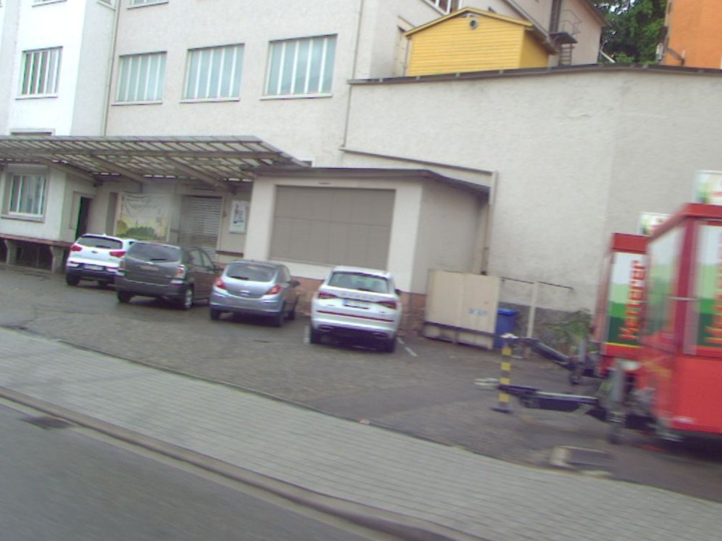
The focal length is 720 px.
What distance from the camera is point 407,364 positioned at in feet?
46.1

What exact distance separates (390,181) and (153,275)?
654 centimetres

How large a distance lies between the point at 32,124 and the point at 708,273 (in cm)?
3502

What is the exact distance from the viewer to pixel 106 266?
22078 millimetres

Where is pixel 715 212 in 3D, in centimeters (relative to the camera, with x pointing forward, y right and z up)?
(675, 349, 56)

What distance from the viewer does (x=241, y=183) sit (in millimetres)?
28300

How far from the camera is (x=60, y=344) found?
40.3ft

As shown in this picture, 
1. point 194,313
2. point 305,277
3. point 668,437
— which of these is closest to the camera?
point 668,437

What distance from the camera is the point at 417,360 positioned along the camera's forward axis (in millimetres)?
15049

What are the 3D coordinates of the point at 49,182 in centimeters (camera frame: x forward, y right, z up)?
(3451, -1378, 374)

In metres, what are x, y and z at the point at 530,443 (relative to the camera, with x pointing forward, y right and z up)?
(7.58, 1.85, -1.81)

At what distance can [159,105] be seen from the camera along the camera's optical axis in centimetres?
3280

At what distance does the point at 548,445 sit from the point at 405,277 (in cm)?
1193

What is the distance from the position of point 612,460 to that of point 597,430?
166 centimetres

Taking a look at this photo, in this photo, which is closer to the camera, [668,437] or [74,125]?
[668,437]

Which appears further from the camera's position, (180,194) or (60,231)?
(60,231)

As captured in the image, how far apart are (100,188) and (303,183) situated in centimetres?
1620

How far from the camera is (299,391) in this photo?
9.67 m

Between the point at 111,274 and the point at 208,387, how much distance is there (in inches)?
532

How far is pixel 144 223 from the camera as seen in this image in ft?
107

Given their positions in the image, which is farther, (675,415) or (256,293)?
(256,293)

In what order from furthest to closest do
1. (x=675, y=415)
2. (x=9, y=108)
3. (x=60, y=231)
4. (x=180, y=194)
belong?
1. (x=9, y=108)
2. (x=60, y=231)
3. (x=180, y=194)
4. (x=675, y=415)

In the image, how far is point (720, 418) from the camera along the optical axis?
21.8ft
